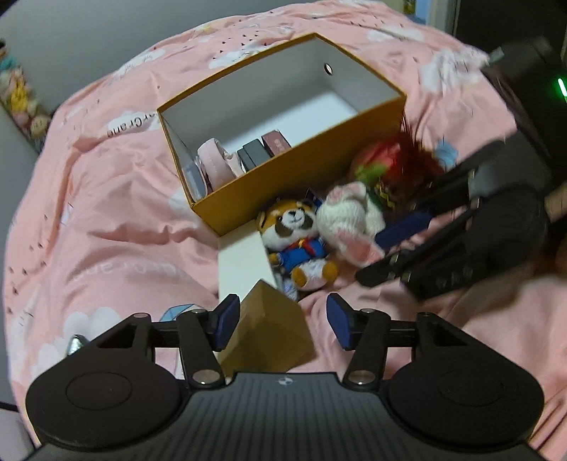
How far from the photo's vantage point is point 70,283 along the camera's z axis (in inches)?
7.64

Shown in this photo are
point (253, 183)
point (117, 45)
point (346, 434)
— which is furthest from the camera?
point (117, 45)

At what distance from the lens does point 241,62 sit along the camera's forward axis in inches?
13.71

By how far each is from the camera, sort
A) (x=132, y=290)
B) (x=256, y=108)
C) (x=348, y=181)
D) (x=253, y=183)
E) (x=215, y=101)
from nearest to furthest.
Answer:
1. (x=132, y=290)
2. (x=253, y=183)
3. (x=348, y=181)
4. (x=215, y=101)
5. (x=256, y=108)

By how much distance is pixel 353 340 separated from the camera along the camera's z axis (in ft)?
0.310

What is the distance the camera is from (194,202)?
11.04 inches

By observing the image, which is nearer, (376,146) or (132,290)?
(132,290)

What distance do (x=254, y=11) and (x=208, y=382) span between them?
2.418m

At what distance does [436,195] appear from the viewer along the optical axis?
0.559 feet

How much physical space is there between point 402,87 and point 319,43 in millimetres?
169

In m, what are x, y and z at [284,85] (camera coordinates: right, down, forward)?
(0.001, -0.278, 0.429)

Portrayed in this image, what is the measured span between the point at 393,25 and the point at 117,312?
3.468 ft

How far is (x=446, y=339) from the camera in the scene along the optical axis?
2.95 inches

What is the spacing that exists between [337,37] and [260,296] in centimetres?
87.9

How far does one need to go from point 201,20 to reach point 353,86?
1.925m

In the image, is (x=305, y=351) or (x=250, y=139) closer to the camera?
(x=305, y=351)

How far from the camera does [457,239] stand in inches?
4.22

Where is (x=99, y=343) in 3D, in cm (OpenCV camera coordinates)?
(-6.0, 3.4, 6.6)

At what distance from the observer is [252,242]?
302 mm

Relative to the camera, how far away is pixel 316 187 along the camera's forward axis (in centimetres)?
35.2

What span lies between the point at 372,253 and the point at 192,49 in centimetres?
87.3

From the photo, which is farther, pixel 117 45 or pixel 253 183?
pixel 117 45

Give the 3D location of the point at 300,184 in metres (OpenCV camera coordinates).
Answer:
(0.021, -0.068, 0.333)
